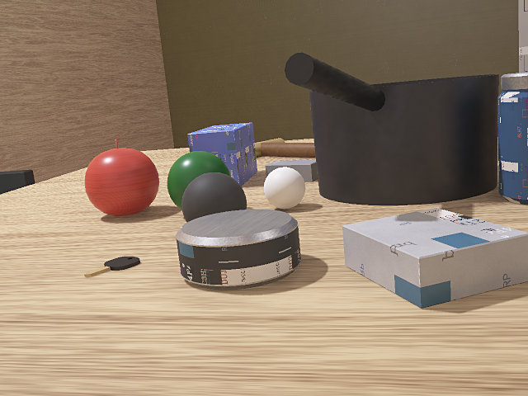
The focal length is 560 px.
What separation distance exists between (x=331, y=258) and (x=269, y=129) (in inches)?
131.90

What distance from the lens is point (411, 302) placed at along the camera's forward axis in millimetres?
311

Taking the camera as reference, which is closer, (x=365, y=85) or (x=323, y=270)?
(x=323, y=270)

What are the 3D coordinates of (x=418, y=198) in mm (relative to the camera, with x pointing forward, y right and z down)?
(540, 149, 0)

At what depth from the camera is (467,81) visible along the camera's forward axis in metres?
0.524

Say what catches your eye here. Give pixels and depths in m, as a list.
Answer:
- pot (400, 135): 0.529 m

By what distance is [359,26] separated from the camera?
3314mm

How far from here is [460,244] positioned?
312 mm

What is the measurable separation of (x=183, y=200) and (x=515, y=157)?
294 millimetres

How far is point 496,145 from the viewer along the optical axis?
574 millimetres

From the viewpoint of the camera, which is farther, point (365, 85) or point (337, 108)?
point (337, 108)

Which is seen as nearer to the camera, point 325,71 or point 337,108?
point 325,71

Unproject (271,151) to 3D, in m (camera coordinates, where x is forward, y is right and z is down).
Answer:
(0.993, 0.014, -0.083)

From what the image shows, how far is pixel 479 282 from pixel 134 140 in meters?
3.535

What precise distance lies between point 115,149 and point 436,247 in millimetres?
397

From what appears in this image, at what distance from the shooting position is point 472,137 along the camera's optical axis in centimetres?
53.8

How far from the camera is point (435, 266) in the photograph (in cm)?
30.1

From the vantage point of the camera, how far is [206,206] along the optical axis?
18.19 inches
